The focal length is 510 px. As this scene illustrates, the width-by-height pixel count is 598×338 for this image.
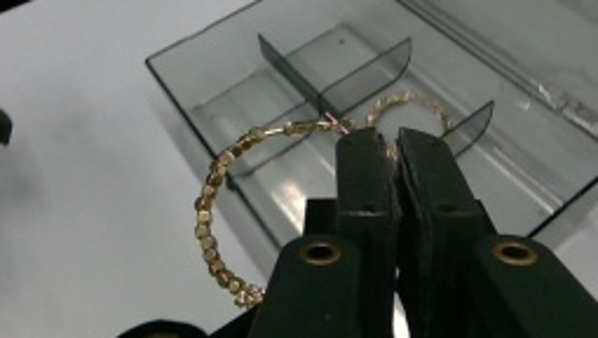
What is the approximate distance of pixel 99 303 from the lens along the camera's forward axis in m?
0.23

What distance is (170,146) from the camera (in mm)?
280

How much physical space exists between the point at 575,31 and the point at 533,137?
102 mm

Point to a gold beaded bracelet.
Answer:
(235, 210)

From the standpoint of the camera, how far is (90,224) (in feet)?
0.85

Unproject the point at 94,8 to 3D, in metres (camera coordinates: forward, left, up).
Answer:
(0.362, 0.142, 0.113)

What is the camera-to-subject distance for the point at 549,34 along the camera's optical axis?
0.904 feet

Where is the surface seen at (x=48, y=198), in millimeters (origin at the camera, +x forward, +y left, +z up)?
(274, 128, -15)

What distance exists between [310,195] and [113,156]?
114 mm

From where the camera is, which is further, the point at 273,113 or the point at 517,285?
the point at 273,113

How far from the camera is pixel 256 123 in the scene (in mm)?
275

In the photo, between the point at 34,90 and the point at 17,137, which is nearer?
the point at 17,137

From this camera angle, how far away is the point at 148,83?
0.31 m

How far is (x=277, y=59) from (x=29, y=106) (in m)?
0.16

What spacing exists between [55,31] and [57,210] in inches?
5.85

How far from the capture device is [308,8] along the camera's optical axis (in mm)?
284

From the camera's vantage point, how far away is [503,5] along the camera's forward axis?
29.3cm

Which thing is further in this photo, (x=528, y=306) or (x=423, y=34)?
(x=423, y=34)
